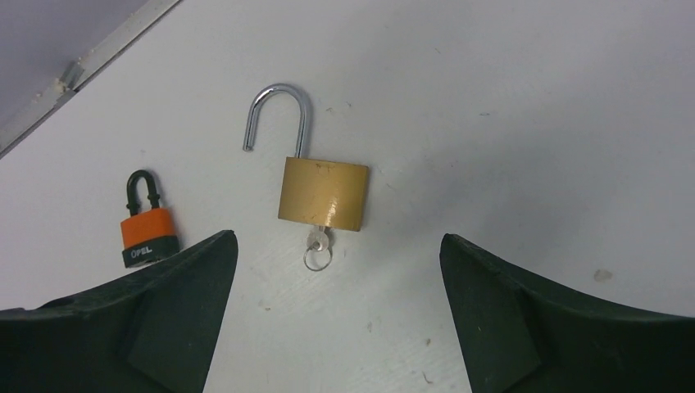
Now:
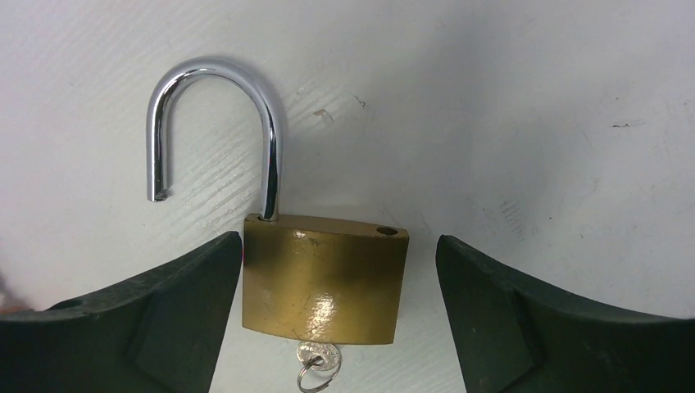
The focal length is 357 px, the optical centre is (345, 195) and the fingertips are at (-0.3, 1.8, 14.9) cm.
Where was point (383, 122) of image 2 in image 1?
[359, 113]
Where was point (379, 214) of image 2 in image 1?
[357, 160]
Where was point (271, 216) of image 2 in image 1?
[299, 155]
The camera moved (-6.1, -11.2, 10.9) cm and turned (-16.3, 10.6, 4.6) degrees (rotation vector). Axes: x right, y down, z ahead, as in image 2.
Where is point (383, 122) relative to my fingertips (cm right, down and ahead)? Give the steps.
Match in image 1: (359, 113)
Lens distortion: small
With the camera's turn undone = (359, 113) rotated by (16.3, -10.6, -4.6) degrees = (278, -5)
Disparity in y = -5 - 122 = -127 px
Pixels from centre = -5 - 195 = -200 px
Depth = (focal length × move down - pixels from centre × move ahead) / disparity = (357 × (-11.2) - (-200) × 10.9) / (-127) = (-3998.4 - (-2180)) / (-127) = -1818.4 / (-127) = 14.3 cm
Right of the camera = (x - centre x) × depth / focal length = (383 - 345) × 14.3 / 357 = 1.5 cm
Down from the camera = (y - centre y) × depth / focal length = (122 - 195) × 14.3 / 357 = -2.9 cm
Offset = (right, down, depth) - fingertips = (1.5, -2.9, 14.3) - (-0.3, 1.8, 14.9) = (1.8, -4.7, -0.6) cm
Between the fingers? no
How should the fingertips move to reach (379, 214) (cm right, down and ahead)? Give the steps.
Match in image 1: (357, 160)
Lens distortion: small
With the camera's turn undone = (357, 160) rotated by (16.3, -10.6, -4.6) degrees = (281, 52)
Disparity in y = 52 - 214 = -162 px
Pixels from centre = 52 - 195 = -143 px
Depth = (focal length × move down - pixels from centre × move ahead) / disparity = (357 × (-11.2) - (-143) × 10.9) / (-162) = (-3998.4 - (-1558.7)) / (-162) = -2439.7 / (-162) = 15.1 cm
Right of the camera = (x - centre x) × depth / focal length = (379 - 345) × 15.1 / 357 = 1.4 cm
Down from the camera = (y - centre y) × depth / focal length = (214 - 195) × 15.1 / 357 = 0.8 cm
Offset = (right, down, depth) - fingertips = (1.4, 0.8, 15.1) - (-0.3, 1.8, 14.9) = (1.7, -1.0, 0.2) cm
Between the fingers? maybe
